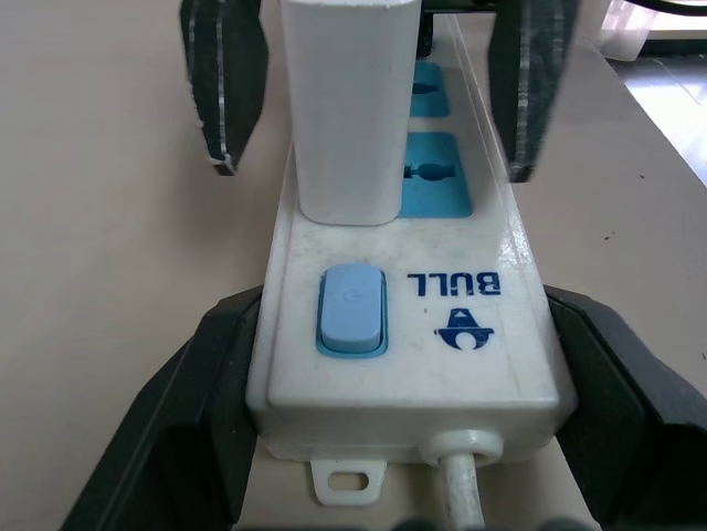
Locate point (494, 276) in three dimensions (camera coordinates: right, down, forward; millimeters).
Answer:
(29, 2, 91)

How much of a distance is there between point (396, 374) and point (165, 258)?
8.4 cm

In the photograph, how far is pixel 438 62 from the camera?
0.15 m

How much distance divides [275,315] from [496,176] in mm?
67

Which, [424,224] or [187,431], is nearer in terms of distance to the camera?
[187,431]

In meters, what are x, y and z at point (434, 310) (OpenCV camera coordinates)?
(0.016, 0.008, 0.085)

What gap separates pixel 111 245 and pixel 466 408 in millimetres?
113

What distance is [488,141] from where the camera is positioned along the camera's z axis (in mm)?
121

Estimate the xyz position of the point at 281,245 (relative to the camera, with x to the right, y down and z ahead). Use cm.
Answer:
(-1.6, -0.5, 9.8)

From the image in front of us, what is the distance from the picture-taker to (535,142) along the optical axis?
8.0 cm

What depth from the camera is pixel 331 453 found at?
9.0cm

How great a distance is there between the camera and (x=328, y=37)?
0.238 feet

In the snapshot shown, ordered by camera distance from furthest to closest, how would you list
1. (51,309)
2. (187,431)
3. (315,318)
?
(51,309) > (315,318) > (187,431)

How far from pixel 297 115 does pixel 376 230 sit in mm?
30

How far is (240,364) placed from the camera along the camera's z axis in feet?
0.25

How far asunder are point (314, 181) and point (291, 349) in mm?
36

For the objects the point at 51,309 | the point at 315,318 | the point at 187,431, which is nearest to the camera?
the point at 187,431

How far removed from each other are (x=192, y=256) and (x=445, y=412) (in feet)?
0.29

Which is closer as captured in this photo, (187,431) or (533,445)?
(187,431)

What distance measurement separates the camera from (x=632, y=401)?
6.1 cm

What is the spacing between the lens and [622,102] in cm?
18.4

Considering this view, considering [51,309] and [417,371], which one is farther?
[51,309]

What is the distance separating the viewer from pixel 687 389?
0.201 feet
